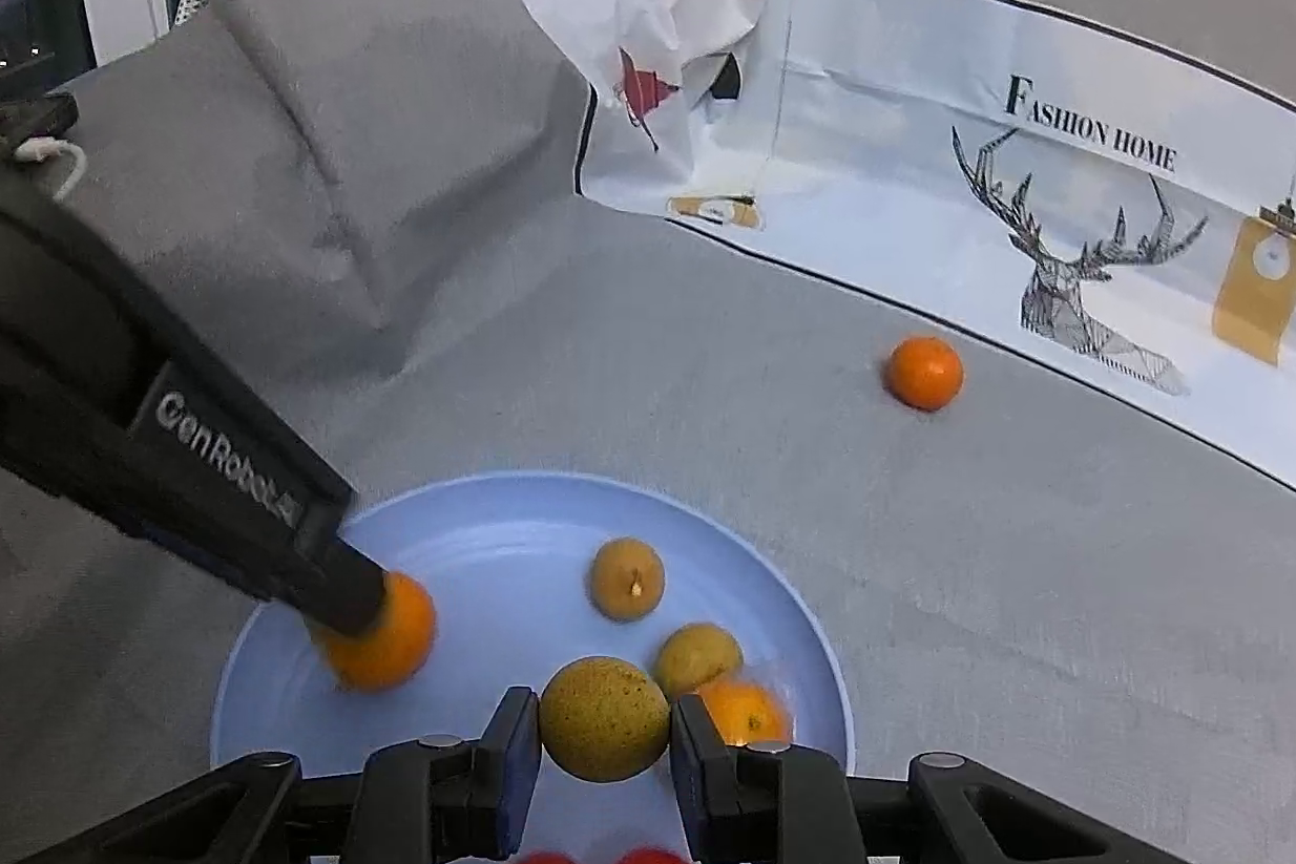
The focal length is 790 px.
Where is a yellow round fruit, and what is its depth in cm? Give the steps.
Location: (604, 719)
Endpoints: (603, 656), (603, 782)
Size in pixels = 782 - 656 = 126 px
Actual size ≈ 2.2 cm
Depth = focal length * actual size / size in pixels = 790 * 2.2 / 126 = 13.8 cm
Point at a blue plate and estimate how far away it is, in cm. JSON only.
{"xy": [499, 548], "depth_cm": 28.5}
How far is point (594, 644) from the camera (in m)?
0.27
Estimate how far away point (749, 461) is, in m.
0.34
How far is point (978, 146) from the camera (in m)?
0.45
